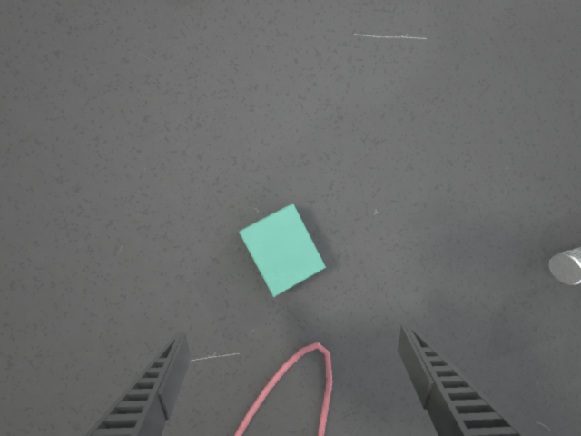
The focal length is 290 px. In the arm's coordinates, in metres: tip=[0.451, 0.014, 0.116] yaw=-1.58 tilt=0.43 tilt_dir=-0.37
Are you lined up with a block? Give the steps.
Block: at (282, 250)
Going straight down, the gripper lands at: (274, 293)
Error right in the image ≈ 0.004 m
Error up in the image ≈ 0.027 m
Image right, in the arm's axes = (cos(yaw), sin(yaw)) = (cos(-1.58), sin(-1.58)) = (-0.009, -1.000)
Image up, in the arm's axes = (-sin(yaw), cos(yaw)) = (1.000, -0.009)
Move = error right * image right + error up * image up = 0.004 * (-0.009, -1.000) + 0.027 * (1.000, -0.009) = (0.027, -0.004) m
Goal = tip + move = (0.451, 0.014) + (0.027, -0.004) = (0.478, 0.010) m
Distance to move = sqrt(0.027^2 + (-0.004)^2) = 0.027 m
Lined up (within 0.02 m)? 0.027 >= 0.02, so no
